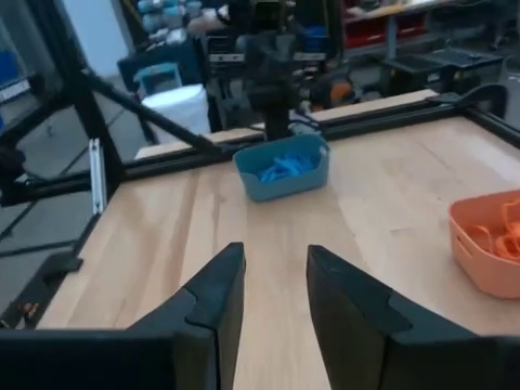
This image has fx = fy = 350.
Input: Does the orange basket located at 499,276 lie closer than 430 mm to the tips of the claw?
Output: yes
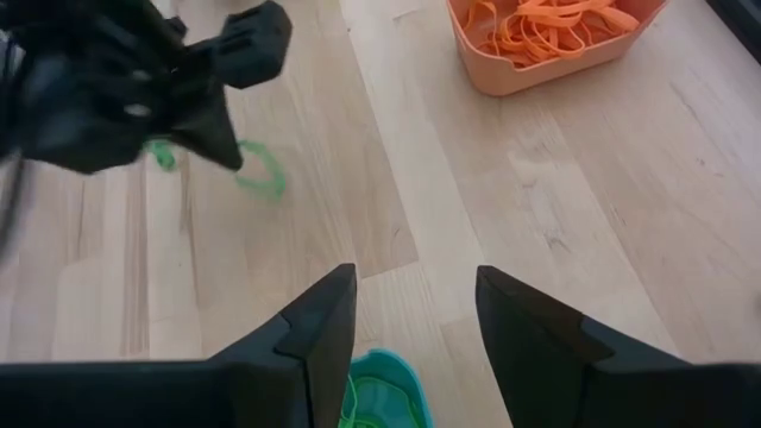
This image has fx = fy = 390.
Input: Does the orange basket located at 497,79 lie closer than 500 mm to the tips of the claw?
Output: yes
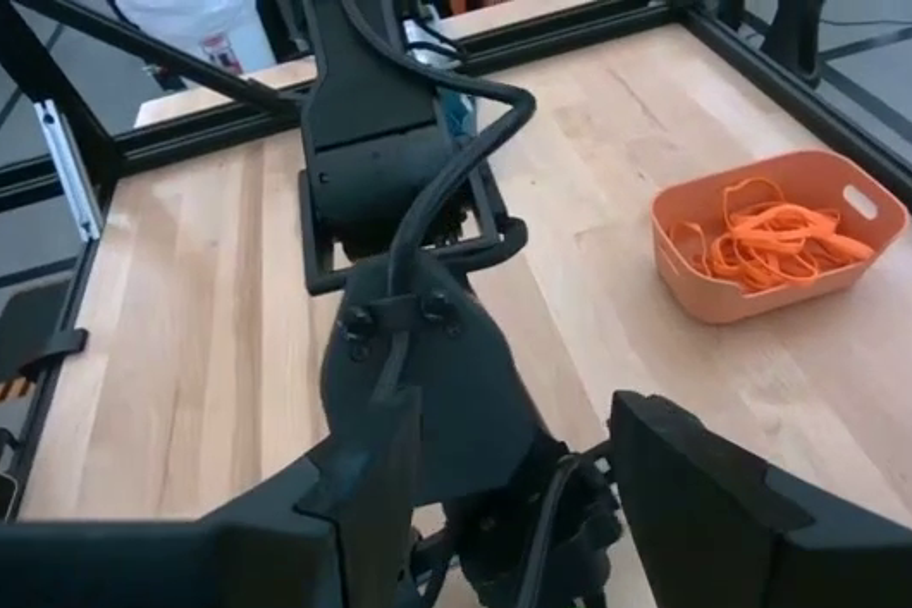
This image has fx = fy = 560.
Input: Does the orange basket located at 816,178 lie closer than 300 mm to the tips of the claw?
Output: no
